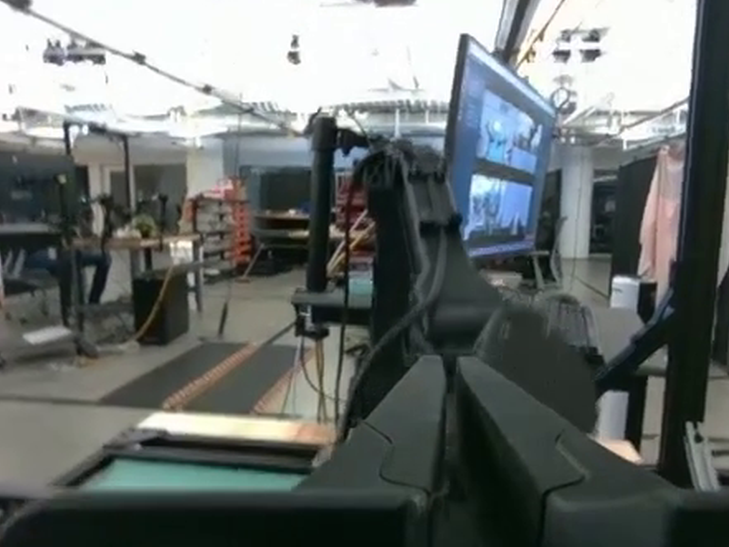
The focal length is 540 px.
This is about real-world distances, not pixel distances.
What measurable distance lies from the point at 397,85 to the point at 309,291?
156.94 inches

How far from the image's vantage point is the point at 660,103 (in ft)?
14.50

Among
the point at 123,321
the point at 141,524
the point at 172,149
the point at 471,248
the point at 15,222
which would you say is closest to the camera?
the point at 141,524

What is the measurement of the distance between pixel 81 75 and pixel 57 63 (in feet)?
0.66

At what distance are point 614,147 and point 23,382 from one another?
4874 millimetres

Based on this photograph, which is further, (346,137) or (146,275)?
(146,275)

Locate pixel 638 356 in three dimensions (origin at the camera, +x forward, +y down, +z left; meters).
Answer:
(0.600, 0.096, -0.320)

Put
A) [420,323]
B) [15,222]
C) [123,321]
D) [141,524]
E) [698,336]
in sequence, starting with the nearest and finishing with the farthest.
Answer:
[141,524], [420,323], [698,336], [15,222], [123,321]

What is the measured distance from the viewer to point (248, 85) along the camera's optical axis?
16.460 feet

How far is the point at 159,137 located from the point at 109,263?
4.452ft

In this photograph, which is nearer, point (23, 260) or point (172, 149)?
point (23, 260)

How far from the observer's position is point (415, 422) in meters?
0.07

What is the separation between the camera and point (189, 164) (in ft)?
17.96

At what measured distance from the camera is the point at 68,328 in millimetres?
4315

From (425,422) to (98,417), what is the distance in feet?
10.97

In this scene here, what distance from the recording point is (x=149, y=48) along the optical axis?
185.52 inches

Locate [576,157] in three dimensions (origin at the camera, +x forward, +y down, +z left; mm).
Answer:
(4704, -1040, -1906)

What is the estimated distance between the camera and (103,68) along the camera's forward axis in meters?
5.09

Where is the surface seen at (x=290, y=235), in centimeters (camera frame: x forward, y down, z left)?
(556.7, -38.7, 74.9)

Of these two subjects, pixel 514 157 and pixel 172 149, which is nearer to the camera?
pixel 514 157

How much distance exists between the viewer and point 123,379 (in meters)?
3.56

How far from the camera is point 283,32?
15.841 feet

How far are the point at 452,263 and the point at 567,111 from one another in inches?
188.65
